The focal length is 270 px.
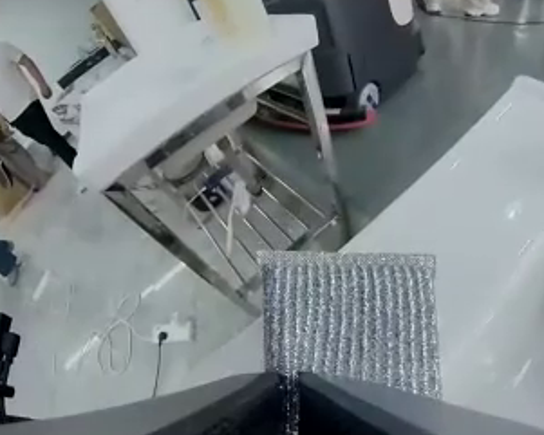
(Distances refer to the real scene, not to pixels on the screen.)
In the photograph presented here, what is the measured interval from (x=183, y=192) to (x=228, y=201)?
0.30 m

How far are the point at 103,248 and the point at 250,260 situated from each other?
1.32 meters

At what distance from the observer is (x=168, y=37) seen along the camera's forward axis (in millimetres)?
927

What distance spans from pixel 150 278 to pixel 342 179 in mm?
1095

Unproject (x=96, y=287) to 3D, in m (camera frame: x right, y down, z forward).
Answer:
(-1.070, 0.409, 1.486)

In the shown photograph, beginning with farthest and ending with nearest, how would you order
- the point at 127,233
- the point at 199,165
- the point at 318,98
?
the point at 127,233, the point at 199,165, the point at 318,98

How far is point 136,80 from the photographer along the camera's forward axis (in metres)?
0.67

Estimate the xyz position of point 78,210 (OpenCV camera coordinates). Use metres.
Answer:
(-1.676, -0.086, 2.132)

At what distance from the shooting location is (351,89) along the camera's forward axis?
2.885 feet

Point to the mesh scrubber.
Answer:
(346, 322)

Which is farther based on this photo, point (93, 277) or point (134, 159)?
point (93, 277)

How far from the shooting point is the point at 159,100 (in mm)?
441

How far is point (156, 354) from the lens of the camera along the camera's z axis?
1.11 metres

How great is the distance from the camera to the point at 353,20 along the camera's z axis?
2.491 feet

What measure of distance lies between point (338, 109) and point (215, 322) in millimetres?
980

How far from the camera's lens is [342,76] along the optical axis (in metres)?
0.85

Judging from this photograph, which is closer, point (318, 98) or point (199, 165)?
point (318, 98)

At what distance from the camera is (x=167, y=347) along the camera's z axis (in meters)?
1.11
